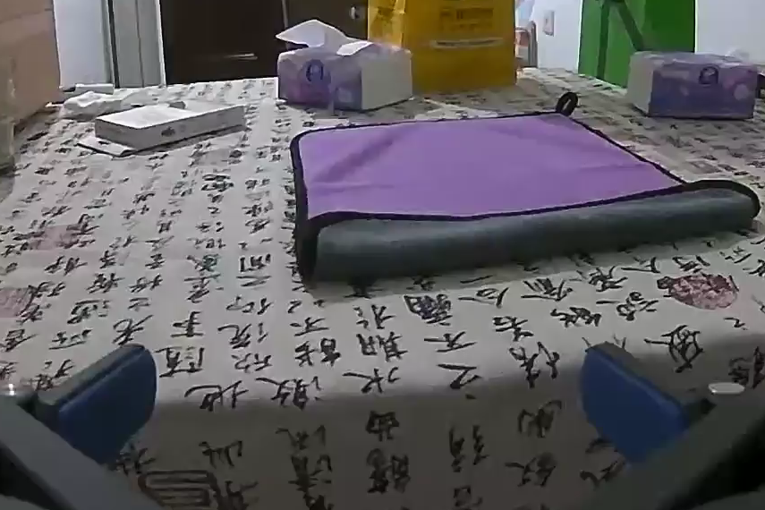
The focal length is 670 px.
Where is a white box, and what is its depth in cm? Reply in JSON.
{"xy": [142, 128], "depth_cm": 60.9}
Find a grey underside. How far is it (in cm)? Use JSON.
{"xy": [356, 250], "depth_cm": 34.7}
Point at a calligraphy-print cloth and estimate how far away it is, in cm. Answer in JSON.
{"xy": [396, 403], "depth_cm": 25.5}
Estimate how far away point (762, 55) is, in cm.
111.9
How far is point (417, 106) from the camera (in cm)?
77.3
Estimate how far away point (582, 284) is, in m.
0.34
